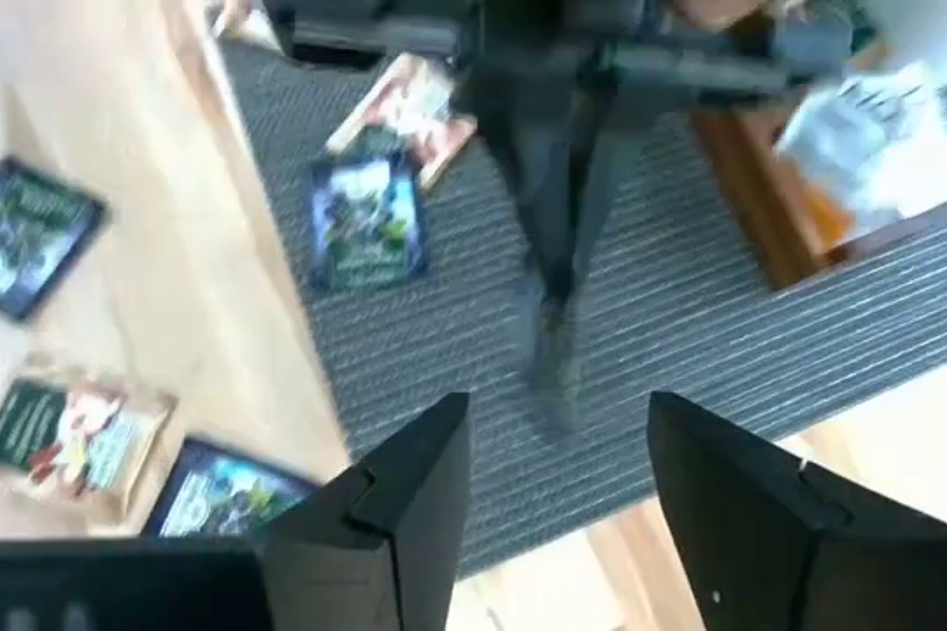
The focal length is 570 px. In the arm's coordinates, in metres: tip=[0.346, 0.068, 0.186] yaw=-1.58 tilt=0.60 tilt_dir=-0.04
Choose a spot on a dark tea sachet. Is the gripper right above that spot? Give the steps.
Dark tea sachet: at (27, 219)
Spot straight below the gripper: (526, 441)
Error right in the picture ~ -0.262 m
Error up in the picture ~ 0.112 m
Picture right, in the arm's axes = (cos(yaw), sin(yaw)) = (cos(-1.58), sin(-1.58)) = (-0.009, -1.000)
Picture up, in the arm's axes = (-sin(yaw), cos(yaw)) = (1.000, -0.009)
Move = error right * picture right + error up * picture up = -0.262 * (-0.009, -1.000) + 0.112 * (1.000, -0.009) = (0.114, 0.261) m
Goal = tip + move = (0.346, 0.068) + (0.114, 0.261) = (0.460, 0.329) m
Length of the move = sqrt(0.114**2 + 0.261**2) = 0.285 m
Lined up (within 0.02 m)? 0.285 >= 0.02, so no
